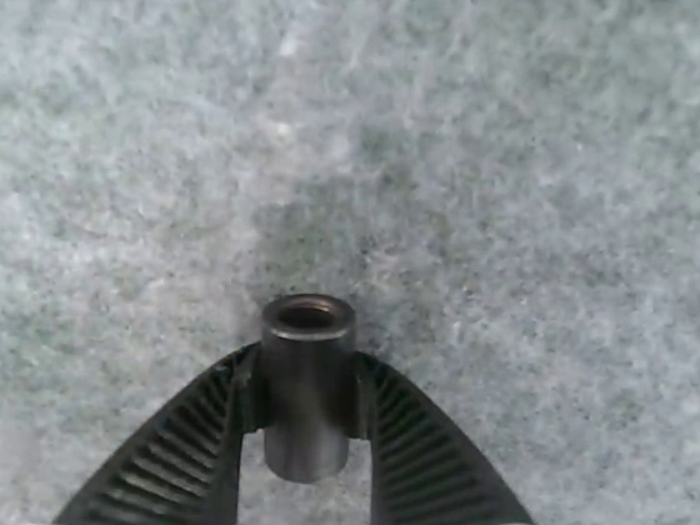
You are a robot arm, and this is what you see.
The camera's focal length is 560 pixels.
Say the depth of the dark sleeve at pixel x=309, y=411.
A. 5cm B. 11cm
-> B. 11cm
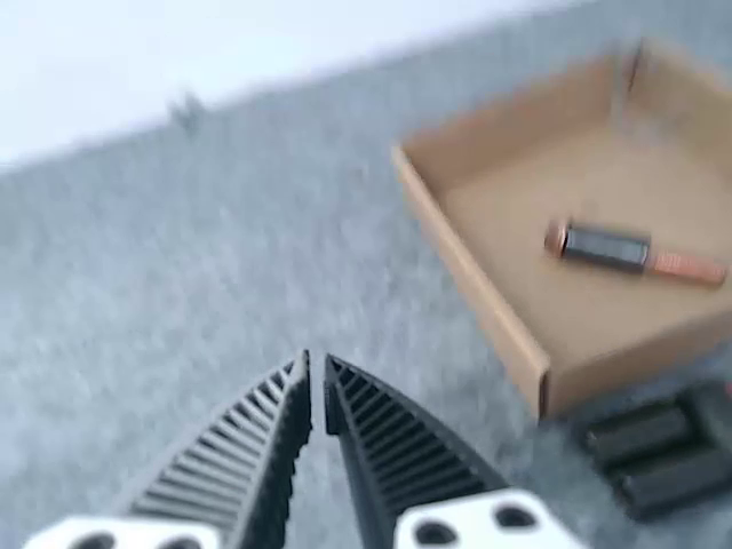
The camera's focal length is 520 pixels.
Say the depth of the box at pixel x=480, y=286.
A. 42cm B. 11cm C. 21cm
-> C. 21cm
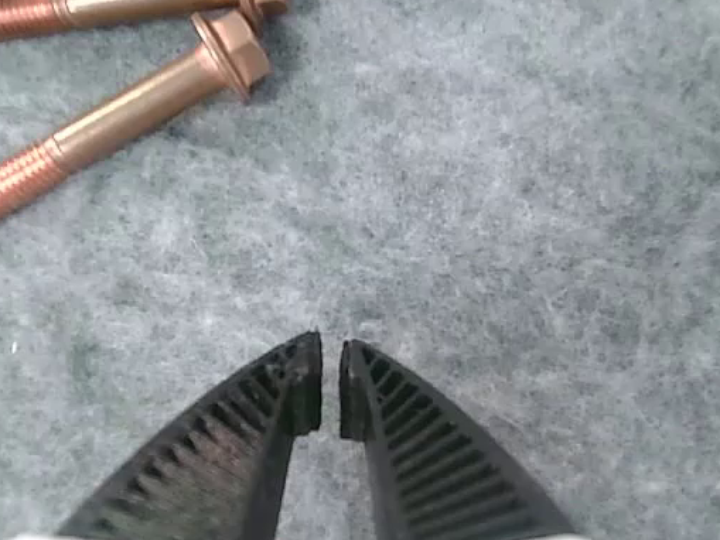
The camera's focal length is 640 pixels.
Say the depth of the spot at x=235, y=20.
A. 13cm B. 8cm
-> A. 13cm
